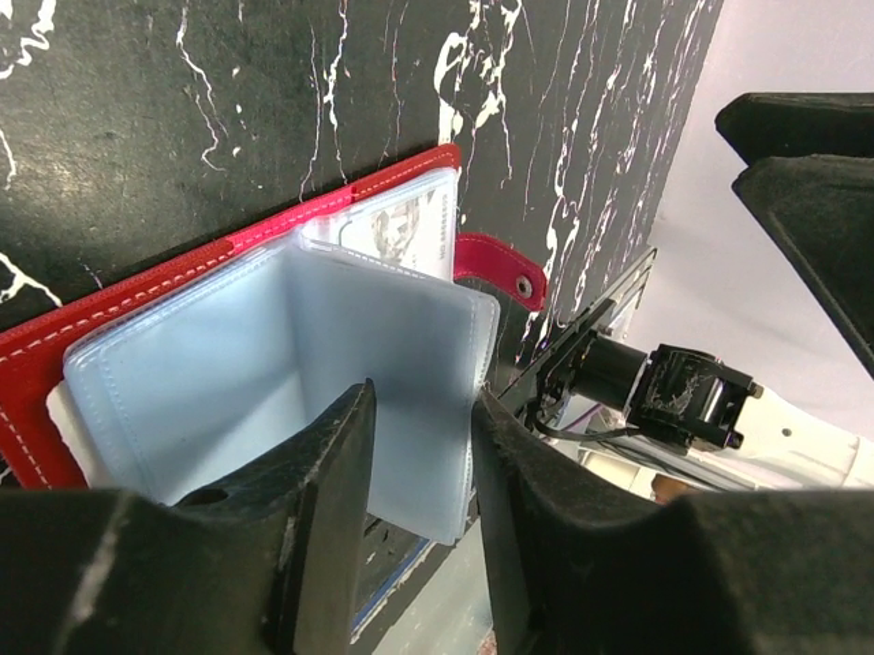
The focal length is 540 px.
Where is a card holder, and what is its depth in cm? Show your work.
Location: (210, 375)
Opposite edges: (76, 346), (471, 403)
Apparent size = √((471 − 76)² + (403 − 346)²) = 399 px
Real size ≈ 8.8 cm
Depth = focal length × real size / apparent size = 540 × 8.8 / 399 = 11.9 cm
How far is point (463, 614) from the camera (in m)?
0.548
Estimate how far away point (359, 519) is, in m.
0.128
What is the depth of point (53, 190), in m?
0.094
